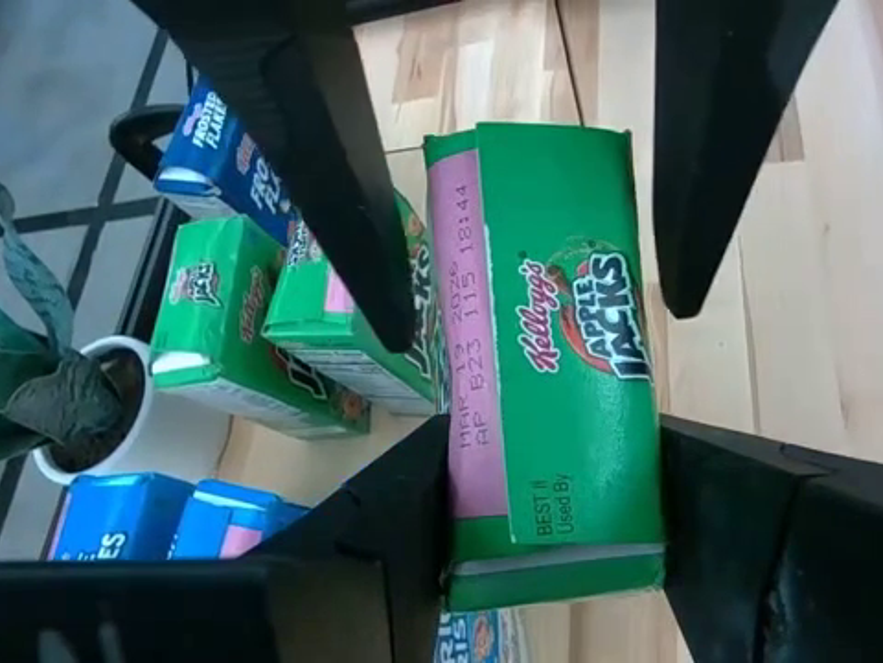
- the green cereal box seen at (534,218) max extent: 0.071 m
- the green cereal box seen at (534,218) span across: 0.029 m
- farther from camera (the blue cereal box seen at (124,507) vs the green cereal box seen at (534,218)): the blue cereal box
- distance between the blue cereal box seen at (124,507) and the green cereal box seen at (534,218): 0.211 m
